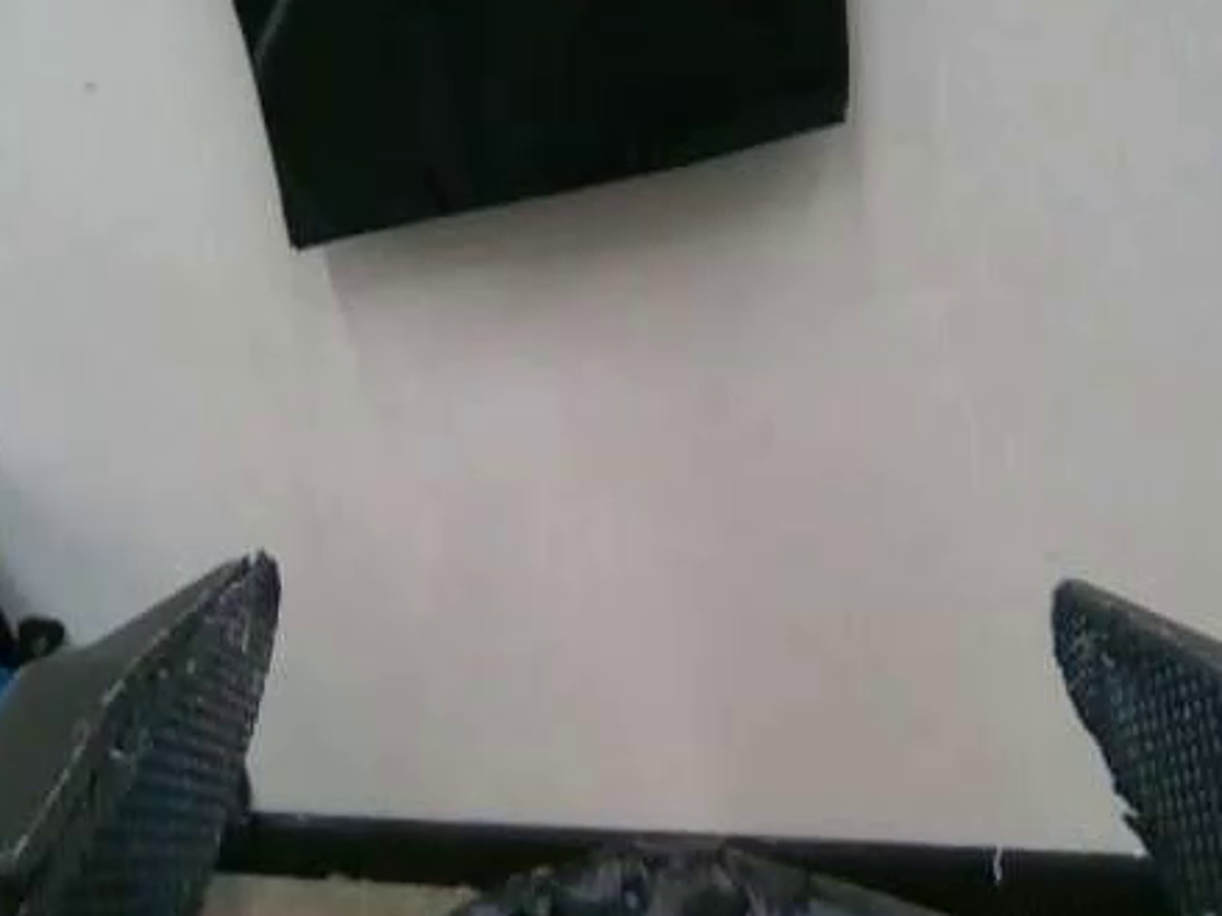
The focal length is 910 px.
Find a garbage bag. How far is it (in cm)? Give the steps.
Pixel: (457, 54)
Opposite edges: (254, 72), (847, 72)
Size in the image = 847 - 254 = 593 px
True size ≈ 30.8 cm
Distance from the camera = focal length · true size / size in the image = 910 · 30.8 / 593 = 47.3 cm
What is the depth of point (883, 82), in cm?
41.8
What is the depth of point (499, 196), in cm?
47.3
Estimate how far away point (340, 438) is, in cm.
60.4
